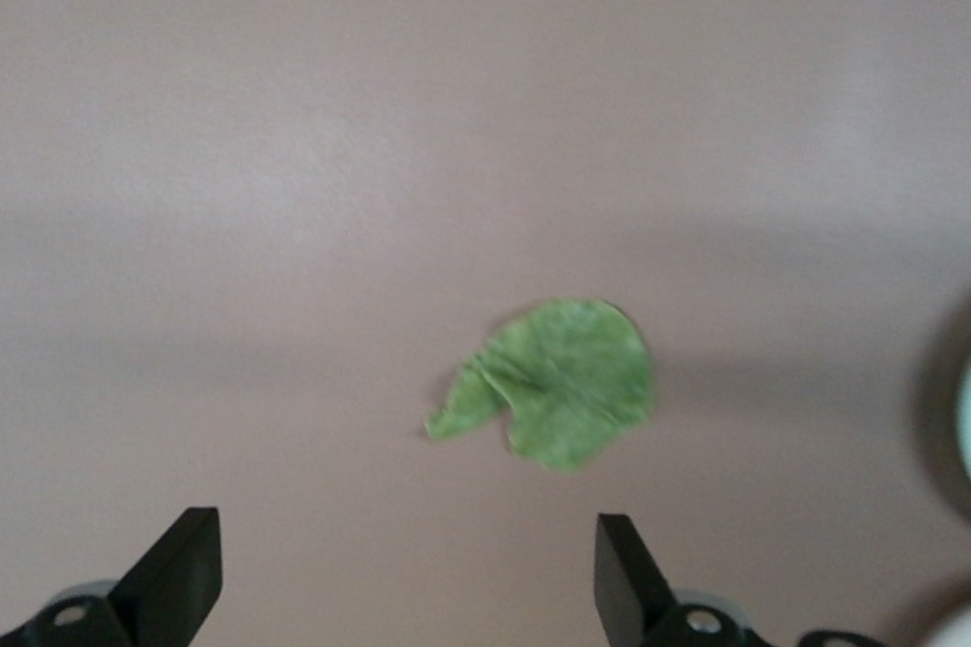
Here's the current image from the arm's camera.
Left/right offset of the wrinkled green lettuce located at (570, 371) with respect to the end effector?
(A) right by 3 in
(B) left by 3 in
(A)
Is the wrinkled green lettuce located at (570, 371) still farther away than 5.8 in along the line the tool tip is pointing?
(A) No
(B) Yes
(B)
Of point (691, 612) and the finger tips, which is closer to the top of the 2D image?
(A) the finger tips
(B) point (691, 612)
(A)
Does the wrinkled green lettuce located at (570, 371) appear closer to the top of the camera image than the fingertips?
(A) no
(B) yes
(B)
